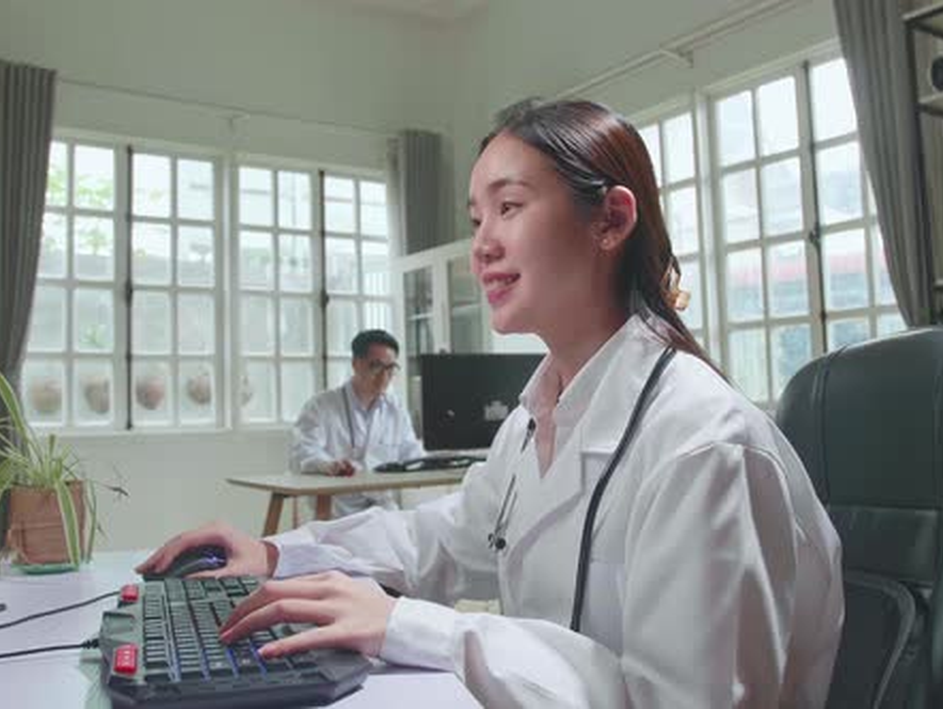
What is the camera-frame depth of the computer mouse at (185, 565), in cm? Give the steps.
Edge pixels: (143, 574), (227, 555)
Real size parallel to the image plane ~ 11.1 cm
Size in pixels = sqrt((227 - 143)**2 + (574 - 555)**2) = 86 px
Focal length ~ 910 px
Distance from the camera = focal length * real size / size in pixels = 910 * 11.1 / 86 = 117.5 cm
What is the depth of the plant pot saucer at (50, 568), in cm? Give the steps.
Edge pixels: (14, 569), (79, 567)
Real size parallel to the image plane ~ 9.5 cm
Size in pixels = sqrt((79 - 14)**2 + (569 - 567)**2) = 65 px
Distance from the camera = focal length * real size / size in pixels = 910 * 9.5 / 65 = 133.0 cm
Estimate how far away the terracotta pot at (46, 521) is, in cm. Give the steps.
Edge pixels: (47, 487), (47, 565)
Real size parallel to the image plane ~ 11.4 cm
Size in pixels = 565 - 487 = 78 px
Distance from the camera = focal length * real size / size in pixels = 910 * 11.4 / 78 = 133.0 cm
